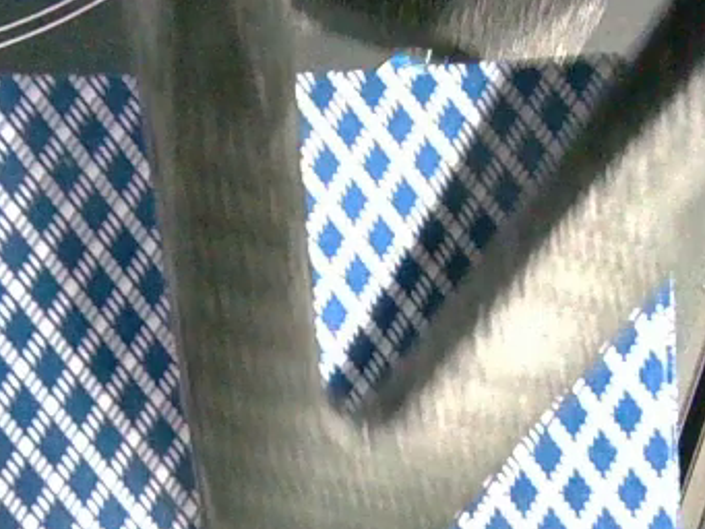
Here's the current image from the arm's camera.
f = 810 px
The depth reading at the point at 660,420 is 6.7 centimeters.
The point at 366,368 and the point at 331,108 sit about 2.1 centimeters from each other.
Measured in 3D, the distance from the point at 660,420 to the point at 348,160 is 3.3 centimeters.
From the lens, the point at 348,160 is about 6.7 centimeters away.
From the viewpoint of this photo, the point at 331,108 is 6.7 centimeters away.
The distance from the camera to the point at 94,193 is 6.2 centimeters.
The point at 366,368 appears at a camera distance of 6.7 centimeters.
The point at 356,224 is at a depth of 6.7 centimeters.
